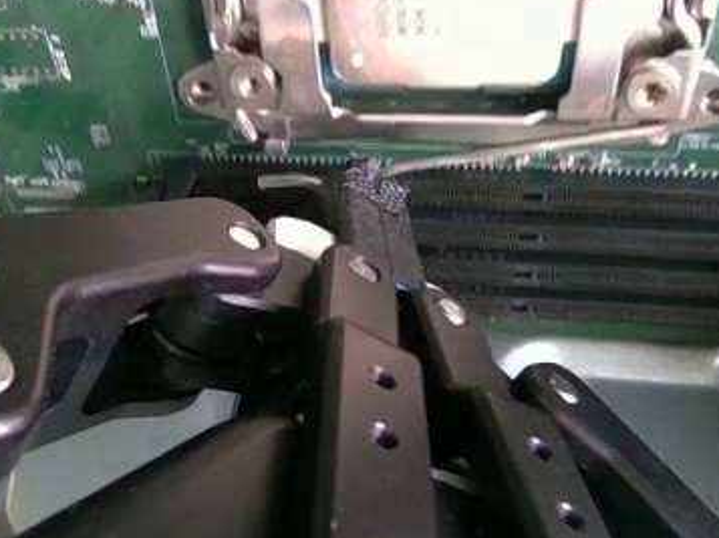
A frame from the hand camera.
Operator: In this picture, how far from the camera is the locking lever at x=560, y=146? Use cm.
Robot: About 14.8cm.
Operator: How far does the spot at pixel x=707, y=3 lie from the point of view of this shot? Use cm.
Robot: It's 12.6cm away.
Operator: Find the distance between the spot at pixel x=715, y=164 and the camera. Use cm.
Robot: I'd say 15.2cm.
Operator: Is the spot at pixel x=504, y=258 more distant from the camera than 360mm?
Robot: No.
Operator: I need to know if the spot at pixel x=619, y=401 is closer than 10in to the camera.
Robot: Yes.
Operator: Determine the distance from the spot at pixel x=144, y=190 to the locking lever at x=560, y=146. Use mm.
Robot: About 89mm, straight-line.
